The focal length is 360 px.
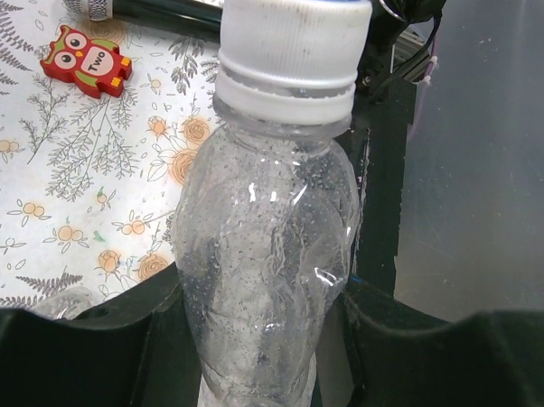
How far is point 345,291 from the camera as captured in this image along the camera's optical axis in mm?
91

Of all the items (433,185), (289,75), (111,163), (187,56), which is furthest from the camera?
(433,185)

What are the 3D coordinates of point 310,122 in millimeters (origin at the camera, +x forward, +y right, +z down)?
(71, 8, -16)

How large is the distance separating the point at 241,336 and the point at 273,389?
22 millimetres

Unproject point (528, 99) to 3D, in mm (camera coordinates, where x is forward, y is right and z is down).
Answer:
(571, 410, -166)

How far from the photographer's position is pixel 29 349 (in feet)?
0.13

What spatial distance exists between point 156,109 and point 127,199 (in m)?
0.10

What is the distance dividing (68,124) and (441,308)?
1.470ft

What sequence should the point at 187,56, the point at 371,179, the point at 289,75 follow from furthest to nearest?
the point at 371,179
the point at 187,56
the point at 289,75

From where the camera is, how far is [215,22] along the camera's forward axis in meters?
0.37

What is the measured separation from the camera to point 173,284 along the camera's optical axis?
9.4cm

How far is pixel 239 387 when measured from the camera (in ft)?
0.32

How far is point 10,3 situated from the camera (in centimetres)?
33.5

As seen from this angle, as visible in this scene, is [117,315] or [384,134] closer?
[117,315]

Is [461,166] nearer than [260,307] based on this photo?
No

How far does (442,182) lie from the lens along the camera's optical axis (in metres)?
0.47

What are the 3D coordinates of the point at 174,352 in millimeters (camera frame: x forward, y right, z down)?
(87, -24, 37)

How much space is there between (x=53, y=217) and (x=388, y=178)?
0.36 m

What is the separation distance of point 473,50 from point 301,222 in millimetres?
617

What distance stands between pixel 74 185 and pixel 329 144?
0.30m

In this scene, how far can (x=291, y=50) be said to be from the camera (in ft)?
0.21

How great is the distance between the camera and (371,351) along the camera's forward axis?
61 mm

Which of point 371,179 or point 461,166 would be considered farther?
point 461,166
